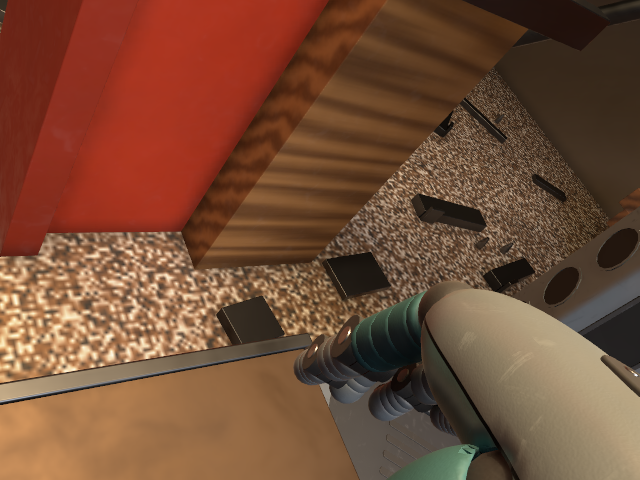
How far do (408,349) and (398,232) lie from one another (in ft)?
4.085

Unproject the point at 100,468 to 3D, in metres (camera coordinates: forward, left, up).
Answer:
(0.314, 0.120, -0.124)

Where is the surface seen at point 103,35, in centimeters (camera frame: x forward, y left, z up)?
(57.8, 21.7, 20.5)

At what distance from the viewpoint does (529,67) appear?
247.6cm

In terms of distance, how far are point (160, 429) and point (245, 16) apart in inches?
19.88

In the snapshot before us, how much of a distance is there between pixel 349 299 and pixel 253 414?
0.769 meters

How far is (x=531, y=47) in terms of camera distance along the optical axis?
246.8 cm

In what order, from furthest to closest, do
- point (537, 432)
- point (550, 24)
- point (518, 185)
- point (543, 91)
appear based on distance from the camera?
point (543, 91) > point (518, 185) > point (550, 24) > point (537, 432)

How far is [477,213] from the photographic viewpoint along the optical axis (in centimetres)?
160.0

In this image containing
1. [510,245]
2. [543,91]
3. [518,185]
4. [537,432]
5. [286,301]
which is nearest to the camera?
[537,432]

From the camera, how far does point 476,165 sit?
1863mm

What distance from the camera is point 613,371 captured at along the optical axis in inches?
3.98

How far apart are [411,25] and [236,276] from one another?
1.737 ft

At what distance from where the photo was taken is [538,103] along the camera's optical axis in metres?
2.449

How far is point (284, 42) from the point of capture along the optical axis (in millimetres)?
739

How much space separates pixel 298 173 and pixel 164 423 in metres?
0.556

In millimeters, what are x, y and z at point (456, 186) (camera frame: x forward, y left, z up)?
(1696, -402, 158)

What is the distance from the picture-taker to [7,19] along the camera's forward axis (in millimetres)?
747

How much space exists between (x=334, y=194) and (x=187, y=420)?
636mm

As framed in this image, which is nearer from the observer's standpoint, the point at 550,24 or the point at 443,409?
the point at 443,409

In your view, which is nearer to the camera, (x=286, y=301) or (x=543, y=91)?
(x=286, y=301)

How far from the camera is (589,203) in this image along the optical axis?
2.223m

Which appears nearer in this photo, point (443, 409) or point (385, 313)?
point (443, 409)
